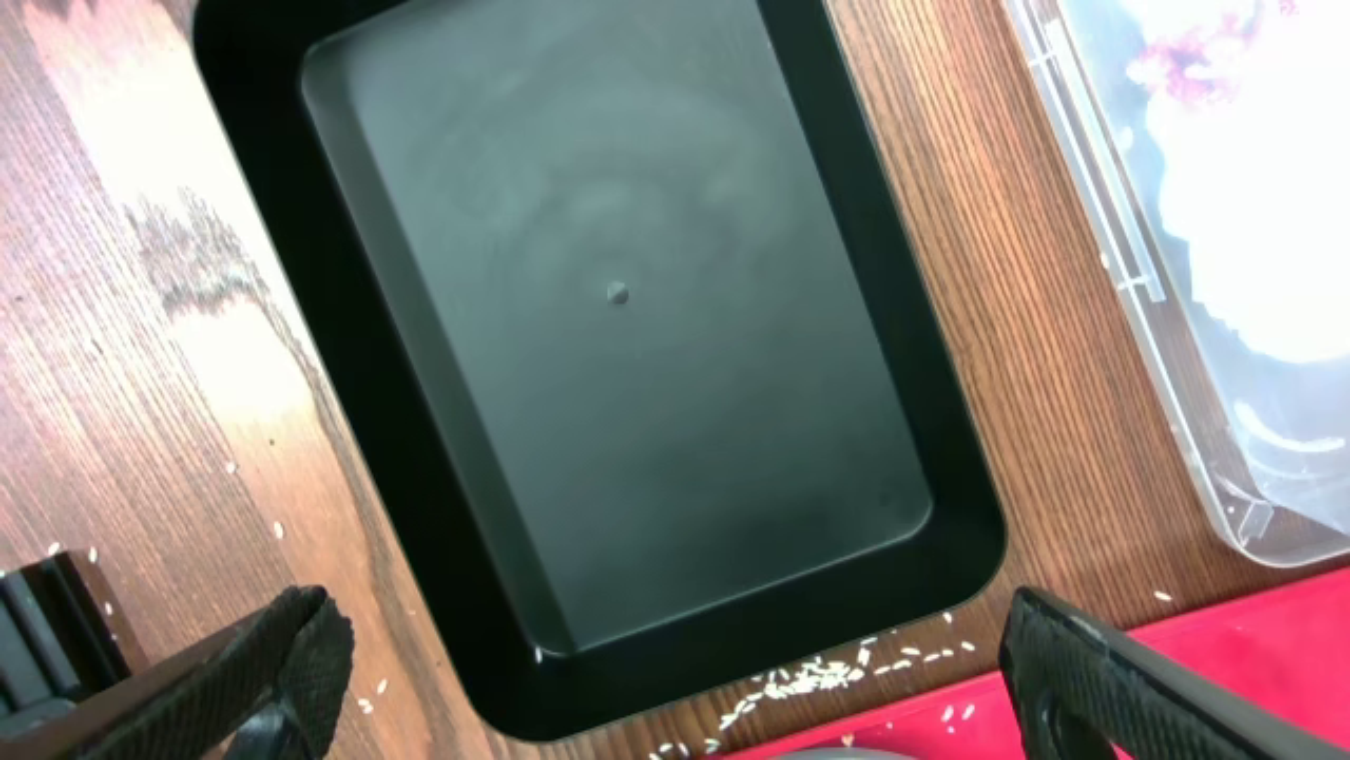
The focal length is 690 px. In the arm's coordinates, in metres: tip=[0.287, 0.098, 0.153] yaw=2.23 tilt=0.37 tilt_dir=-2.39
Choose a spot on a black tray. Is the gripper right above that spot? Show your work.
Black tray: at (570, 182)
Where the gripper would land: (688, 433)
Error right in the picture: about -0.045 m
Error up in the picture: about 0.093 m
Picture right, in the arm's axes = (cos(yaw), sin(yaw)) = (cos(2.23), sin(2.23)) = (-0.612, 0.790)
Picture up, in the arm's axes = (-sin(yaw), cos(yaw)) = (-0.790, -0.612)
Move = error right * picture right + error up * picture up = -0.045 * (-0.612, 0.790) + 0.093 * (-0.790, -0.612) = (-0.046, -0.092) m
Target = tip + move = (0.287, 0.098) + (-0.046, -0.092) = (0.241, 0.006) m
Length of the move = sqrt((-0.046)^2 + (-0.092)^2) = 0.103 m
Lined up (within 0.02 m)? 0.103 >= 0.02, so no
